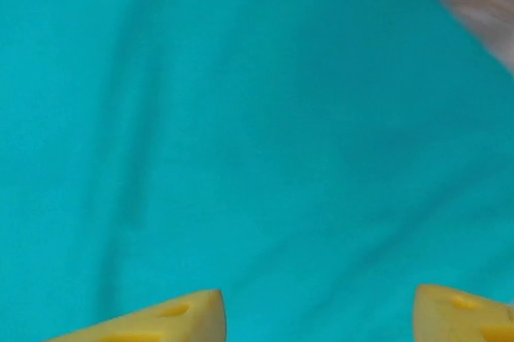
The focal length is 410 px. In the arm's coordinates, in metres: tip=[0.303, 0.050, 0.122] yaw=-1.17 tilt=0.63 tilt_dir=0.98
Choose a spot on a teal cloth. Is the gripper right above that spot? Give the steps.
Teal cloth: at (234, 104)
Going straight down, the gripper lands at: (397, 244)
Error right in the image ≈ -0.082 m
Error up in the image ≈ 0.071 m
Image right, in the arm's axes = (cos(yaw), sin(yaw)) = (cos(-1.17), sin(-1.17)) = (0.390, -0.921)
Image up, in the arm's axes = (-sin(yaw), cos(yaw)) = (0.921, 0.390)
Move = error right * image right + error up * image up = -0.082 * (0.390, -0.921) + 0.071 * (0.921, 0.390) = (0.033, 0.103) m
Target = tip + move = (0.303, 0.050) + (0.033, 0.103) = (0.336, 0.153) m
Distance to move = sqrt(0.033^2 + 0.103^2) = 0.108 m
Lined up (within 0.02 m)? 0.108 >= 0.02, so no
